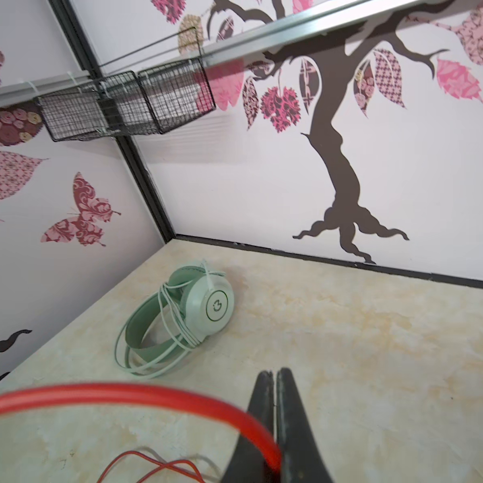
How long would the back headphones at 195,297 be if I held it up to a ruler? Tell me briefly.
Probably 23.7cm.
